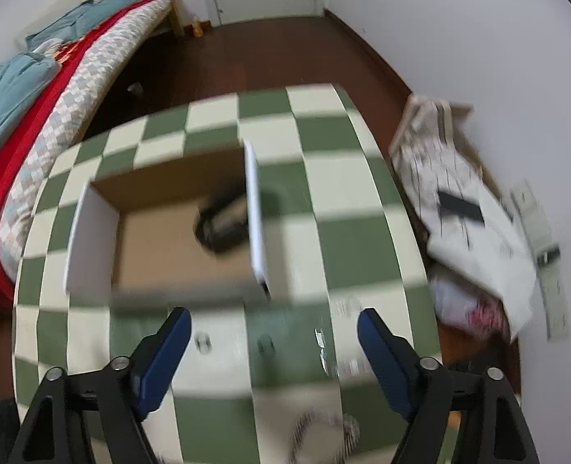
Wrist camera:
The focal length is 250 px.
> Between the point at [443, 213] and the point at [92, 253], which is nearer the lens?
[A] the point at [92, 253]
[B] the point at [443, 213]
A
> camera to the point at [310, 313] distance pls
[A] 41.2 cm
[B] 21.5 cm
B
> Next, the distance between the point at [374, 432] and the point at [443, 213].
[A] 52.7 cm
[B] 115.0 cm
A
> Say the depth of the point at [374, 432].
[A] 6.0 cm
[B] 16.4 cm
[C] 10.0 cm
B
